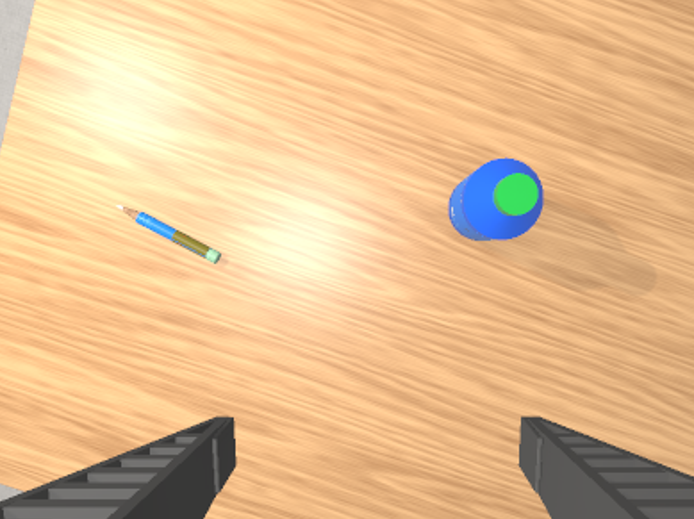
Query: Can you measure the marker located at 173,234 to the bottle located at 496,202? (Unit: centimeters) Format: JSON
Result: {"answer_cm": 31.7}
Query: what depth is the marker located at 173,234 at
(Unit: centimeters) Format: JSON
Result: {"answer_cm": 51.2}
Query: Say the depth of the surface at 503,68. (Unit: centimeters) Format: JSON
Result: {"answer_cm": 49.8}
Query: Which sits further from the lens, the bottle located at 496,202 or the surface at 181,282? Format: JSON
Result: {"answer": "surface at 181,282"}
Query: Estimate the distance that separates the surface at 503,68 and the surface at 639,430. (Unit: centimeters) Format: JSON
Result: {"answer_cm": 39.7}
